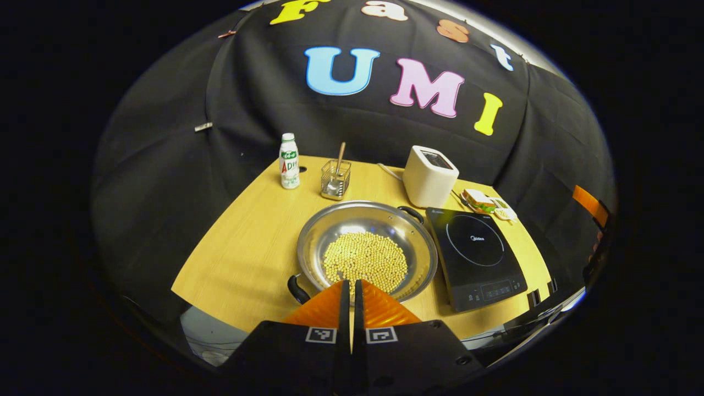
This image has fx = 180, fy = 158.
Query: Camera distance of the spot at <255, 155>?
Result: 0.809 m
Query: So how far is the spot at <295, 218> from the spot at <247, 148>?
Result: 0.622 m
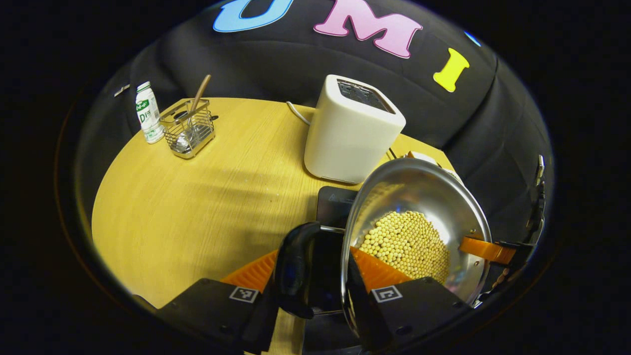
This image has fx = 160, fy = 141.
Query: Camera distance of the spot at <246, 144>?
Result: 0.312 m
Query: So how far is the spot at <258, 269> from the spot at <216, 284>?
Result: 0.038 m
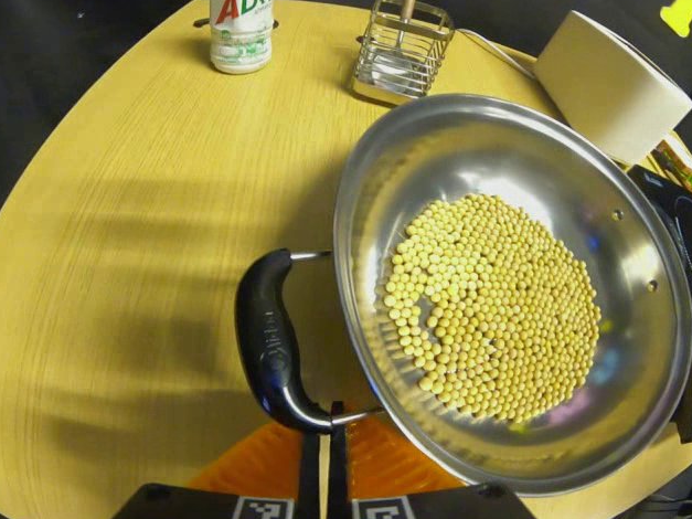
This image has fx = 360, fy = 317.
Query: Camera distance of the spot at <567, 423>?
Result: 0.181 m
Query: So how far is the spot at <105, 128> from the spot at <432, 348>?
Result: 0.316 m
